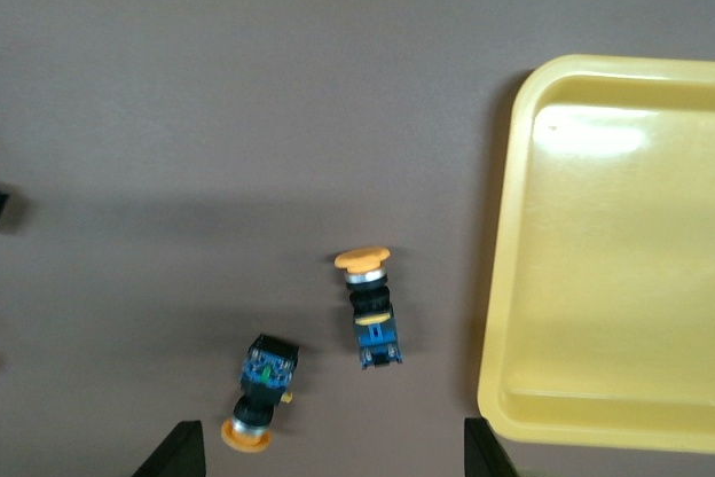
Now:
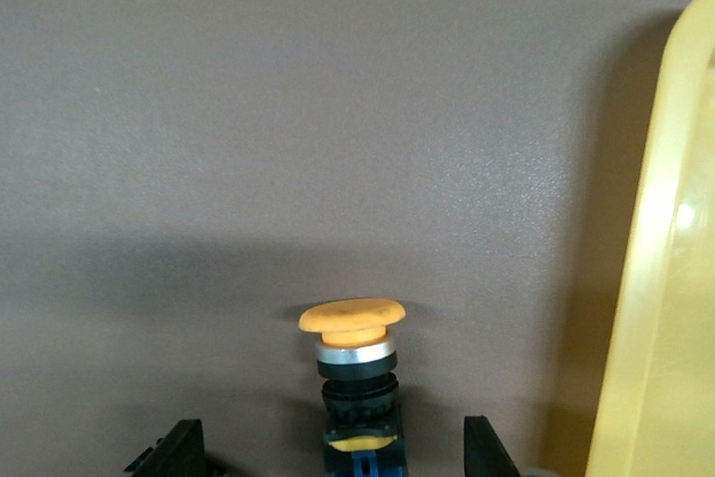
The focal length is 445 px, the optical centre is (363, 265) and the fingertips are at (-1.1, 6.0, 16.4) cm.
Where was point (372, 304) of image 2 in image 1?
[372, 250]
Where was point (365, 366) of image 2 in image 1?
[371, 283]
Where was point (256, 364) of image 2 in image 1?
[309, 287]
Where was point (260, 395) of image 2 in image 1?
[314, 305]
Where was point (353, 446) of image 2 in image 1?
[368, 322]
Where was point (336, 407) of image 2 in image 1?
[358, 304]
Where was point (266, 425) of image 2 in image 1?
[319, 321]
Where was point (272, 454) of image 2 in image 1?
[324, 337]
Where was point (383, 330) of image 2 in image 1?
[379, 263]
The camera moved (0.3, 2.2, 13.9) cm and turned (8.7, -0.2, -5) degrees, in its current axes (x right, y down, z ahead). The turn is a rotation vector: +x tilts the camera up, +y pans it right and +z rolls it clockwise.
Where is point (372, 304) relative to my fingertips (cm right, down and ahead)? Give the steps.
Same point in image 1: (372, 250)
Lens distortion: small
Without the rotation = (372, 250) rotated by (-8.7, 0.2, 5) degrees = (372, 319)
Parallax in y = 319 − 304 = 15 px
Pixels from centre = 319 − 265 = 54 px
Depth = (focal length × move down − pixels from centre × move ahead) / parallax = (445 × 2.2 − 54 × 13.9) / 15 = (979 − 750.6) / 15 = 228.4 / 15 = 15.2 cm
Right of the camera = (x − centre x) × depth / focal length = (372 − 363) × 15.2 / 445 = 0.3 cm
Down from the camera = (y − centre y) × depth / focal length = (304 − 265) × 15.2 / 445 = 1.3 cm
From the fingertips = (right, down, depth) − fingertips = (0.3, 1.3, 15.2) − (-1.1, 6.0, 16.4) = (1.4, -4.7, -1.2) cm
Between the fingers? no
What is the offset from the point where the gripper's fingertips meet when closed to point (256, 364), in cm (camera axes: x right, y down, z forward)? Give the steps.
Same point in image 1: (309, 287)
Lens distortion: small
Without the rotation = (309, 287) rotated by (-8.7, 0.2, 5) degrees = (305, 351)
Parallax in x = 305 − 256 = 49 px
Pixels from centre = 305 − 363 = -58 px
Depth = (focal length × move right − pixels from centre × move ahead) / parallax = (445 × 0.3 − (-58) × 13.9) / 49 = (133.5 − (-806.2)) / 49 = 939.7 / 49 = 19.2 cm
Right of the camera = (x − centre x) × depth / focal length = (256 − 363) × 19.2 / 445 = -4.6 cm
Down from the camera = (y − centre y) × depth / focal length = (364 − 265) × 19.2 / 445 = 4.3 cm
From the fingertips = (right, down, depth) − fingertips = (-4.6, 4.3, 19.2) − (-1.1, 6.0, 16.4) = (-3.5, -1.7, 2.8) cm
Between the fingers? no
